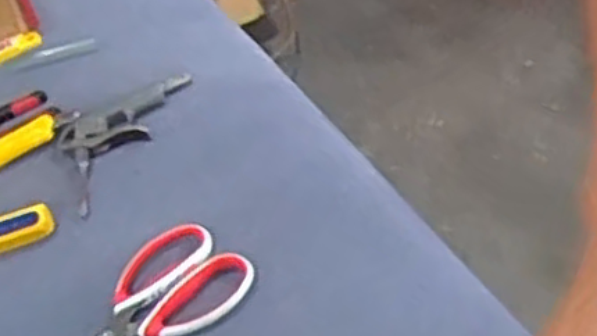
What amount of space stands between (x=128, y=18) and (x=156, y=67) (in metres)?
0.095

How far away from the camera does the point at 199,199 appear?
764 mm

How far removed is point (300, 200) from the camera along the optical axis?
0.756m

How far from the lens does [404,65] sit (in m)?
2.348

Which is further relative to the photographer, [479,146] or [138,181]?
[479,146]

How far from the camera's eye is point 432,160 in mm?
1861

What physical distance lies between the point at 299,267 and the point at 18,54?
0.446 metres

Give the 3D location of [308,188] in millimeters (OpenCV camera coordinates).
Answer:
(9, 17, 765)

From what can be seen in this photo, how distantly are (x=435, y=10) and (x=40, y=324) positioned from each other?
1.970 metres

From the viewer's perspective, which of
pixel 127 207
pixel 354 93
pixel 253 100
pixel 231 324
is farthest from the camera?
pixel 354 93

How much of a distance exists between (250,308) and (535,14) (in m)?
1.472

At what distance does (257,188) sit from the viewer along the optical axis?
2.531 ft

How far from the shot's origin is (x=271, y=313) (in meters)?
0.666

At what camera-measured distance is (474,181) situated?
6.006 feet

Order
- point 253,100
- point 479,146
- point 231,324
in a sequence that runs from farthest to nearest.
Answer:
1. point 479,146
2. point 253,100
3. point 231,324

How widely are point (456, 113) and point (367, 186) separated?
120.2cm

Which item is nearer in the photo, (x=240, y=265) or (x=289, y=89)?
(x=240, y=265)

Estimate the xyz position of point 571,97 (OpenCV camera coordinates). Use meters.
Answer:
(0.558, -0.143, 1.868)

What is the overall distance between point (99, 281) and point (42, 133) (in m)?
0.218

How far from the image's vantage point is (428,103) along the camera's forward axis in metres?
1.972

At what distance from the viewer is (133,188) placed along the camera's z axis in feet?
2.552

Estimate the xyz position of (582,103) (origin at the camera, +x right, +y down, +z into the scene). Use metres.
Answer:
(0.577, -0.131, 1.856)

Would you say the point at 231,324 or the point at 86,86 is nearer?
the point at 231,324
